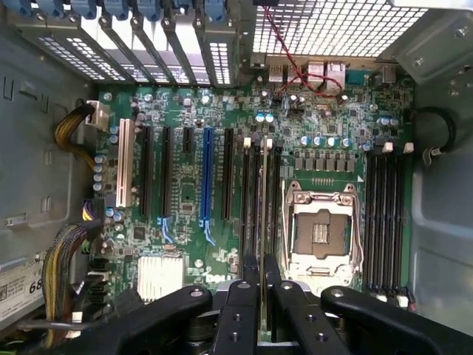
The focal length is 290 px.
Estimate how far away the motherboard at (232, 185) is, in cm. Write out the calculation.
Physical span ≈ 31.7 cm
Endpoints: (94, 191), (408, 179)
Span in the image = √((408 - 94)² + (191 - 179)²) = 314 px
Distance from the camera = focal length · physical span / span in the image = 290 · 31.7 / 314 = 29.3 cm
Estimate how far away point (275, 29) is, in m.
0.213
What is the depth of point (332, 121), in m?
0.293
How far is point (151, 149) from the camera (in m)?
0.289
